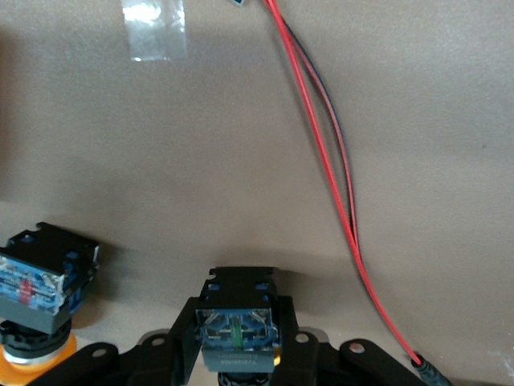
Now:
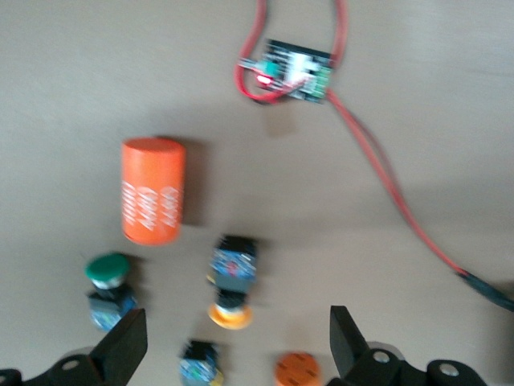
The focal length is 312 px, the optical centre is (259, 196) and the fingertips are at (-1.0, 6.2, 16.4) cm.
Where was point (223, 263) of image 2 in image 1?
[10, 279]
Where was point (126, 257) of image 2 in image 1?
out of view
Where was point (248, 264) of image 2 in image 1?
[54, 289]
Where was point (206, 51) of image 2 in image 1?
out of view
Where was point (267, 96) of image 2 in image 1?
out of view
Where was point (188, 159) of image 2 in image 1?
out of view
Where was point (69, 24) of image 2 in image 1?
out of view
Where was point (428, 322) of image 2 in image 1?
out of view
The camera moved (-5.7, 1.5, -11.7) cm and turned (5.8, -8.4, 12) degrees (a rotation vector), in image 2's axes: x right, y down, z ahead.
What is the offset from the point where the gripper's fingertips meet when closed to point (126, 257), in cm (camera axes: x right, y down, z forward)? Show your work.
In image 1: out of view, so can't triangulate
Estimated depth ≈ 32.1 cm
Right of the camera = (x - centre x) * depth / focal length = (126 - 259) * 32.1 / 312 = -13.7 cm
Down from the camera = (y - centre y) * depth / focal length = (257 - 196) * 32.1 / 312 = 6.3 cm
Offset = (right, down, depth) - fingertips = (-13.7, 6.3, 32.1) - (-1.0, 6.2, 16.4) = (-12.7, 0.1, 15.7) cm
Is that point where the fingertips would close? no
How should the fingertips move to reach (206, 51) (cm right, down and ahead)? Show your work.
In image 1: out of view, so can't triangulate
Estimated depth ≈ 23.9 cm
Right of the camera = (x - centre x) * depth / focal length = (206 - 259) * 23.9 / 312 = -4.1 cm
Down from the camera = (y - centre y) * depth / focal length = (51 - 196) * 23.9 / 312 = -11.1 cm
Offset = (right, down, depth) - fingertips = (-4.1, -11.1, 23.9) - (-1.0, 6.2, 16.4) = (-3.1, -17.3, 7.5) cm
Is that point where the fingertips would close? no
